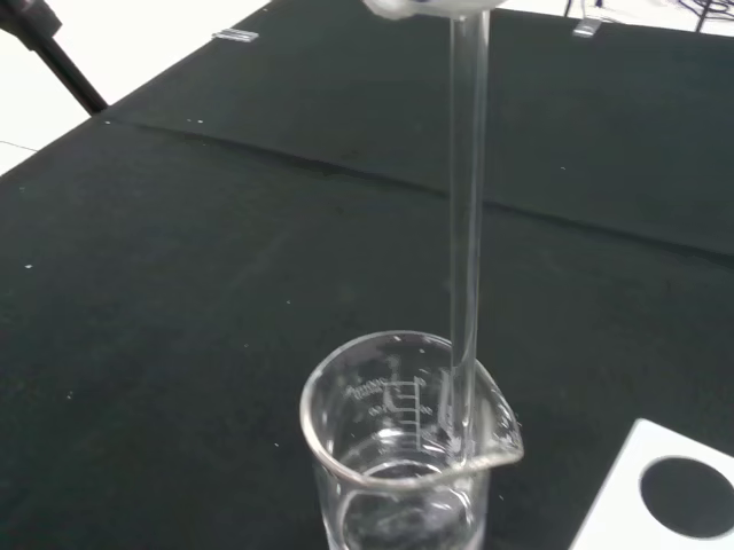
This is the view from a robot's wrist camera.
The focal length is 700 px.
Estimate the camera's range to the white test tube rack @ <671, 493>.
22.2 cm.
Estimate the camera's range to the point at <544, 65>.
62.8 cm.
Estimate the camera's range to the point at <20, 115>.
197.2 cm.
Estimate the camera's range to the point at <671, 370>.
36.4 cm.
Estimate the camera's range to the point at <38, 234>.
48.3 cm.
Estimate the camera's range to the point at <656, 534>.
21.1 cm.
